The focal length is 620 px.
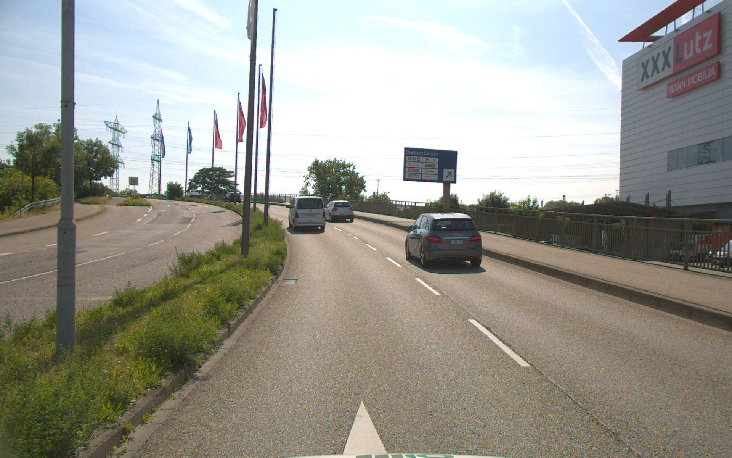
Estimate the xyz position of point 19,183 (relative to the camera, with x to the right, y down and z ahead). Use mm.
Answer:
(-29260, -3329, 51123)

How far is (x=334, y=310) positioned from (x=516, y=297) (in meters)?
3.89

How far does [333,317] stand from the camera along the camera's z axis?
975 cm

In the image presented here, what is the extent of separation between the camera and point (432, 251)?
17293mm

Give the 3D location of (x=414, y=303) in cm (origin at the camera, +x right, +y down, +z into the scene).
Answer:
(78, 136, 1128)

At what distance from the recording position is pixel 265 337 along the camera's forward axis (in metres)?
8.06

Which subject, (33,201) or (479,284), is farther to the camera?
(33,201)

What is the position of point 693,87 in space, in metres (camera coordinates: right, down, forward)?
(38.27, -15.55, 73.27)

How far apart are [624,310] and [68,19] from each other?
30.0 feet

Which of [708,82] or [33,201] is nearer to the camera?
[33,201]

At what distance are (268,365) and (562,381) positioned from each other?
299cm

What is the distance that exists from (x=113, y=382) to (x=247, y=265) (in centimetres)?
1099

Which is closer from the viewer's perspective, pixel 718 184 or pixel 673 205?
pixel 718 184

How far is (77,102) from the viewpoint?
5693 mm

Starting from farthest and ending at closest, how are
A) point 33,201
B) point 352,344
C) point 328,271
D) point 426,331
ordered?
1. point 33,201
2. point 328,271
3. point 426,331
4. point 352,344

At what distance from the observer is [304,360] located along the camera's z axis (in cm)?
676

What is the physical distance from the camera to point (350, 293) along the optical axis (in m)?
12.6

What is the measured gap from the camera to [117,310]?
25.7 feet

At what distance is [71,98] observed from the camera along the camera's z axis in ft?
18.4

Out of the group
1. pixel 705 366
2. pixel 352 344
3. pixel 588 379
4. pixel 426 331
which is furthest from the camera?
pixel 426 331

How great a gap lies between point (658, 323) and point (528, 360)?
348 centimetres

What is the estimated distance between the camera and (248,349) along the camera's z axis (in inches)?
289

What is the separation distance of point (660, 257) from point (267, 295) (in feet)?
35.2
